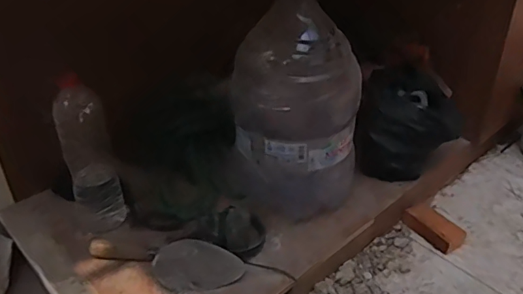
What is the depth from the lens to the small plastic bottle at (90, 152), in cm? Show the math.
Edges: (67, 73), (108, 230)
Actual size across the line of sight ≈ 31.0 cm
Size in the image = √((108 − 67)² + (230 − 73)²) = 162 px
Focal length ≈ 480 px
Distance = focal length × actual size / size in the image = 480 × 31.0 / 162 = 91.9 cm
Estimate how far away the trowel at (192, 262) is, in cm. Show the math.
Edges: (151, 270), (243, 262)
Actual size across the line of sight ≈ 16.1 cm
Size in the image = √((243 − 151)² + (270 − 262)²) = 92 px
Distance = focal length × actual size / size in the image = 480 × 16.1 / 92 = 84.0 cm
